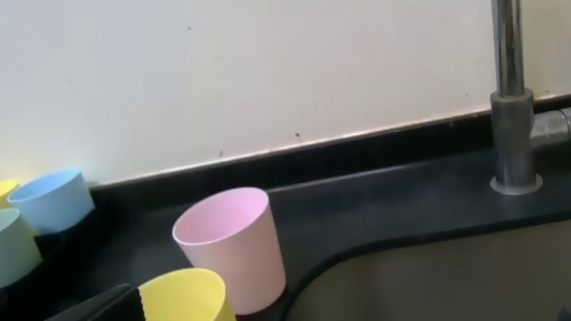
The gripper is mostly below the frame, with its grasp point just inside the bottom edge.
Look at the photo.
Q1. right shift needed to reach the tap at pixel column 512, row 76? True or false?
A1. true

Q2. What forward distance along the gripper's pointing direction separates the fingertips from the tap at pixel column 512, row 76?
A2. Estimated 0.289 metres.

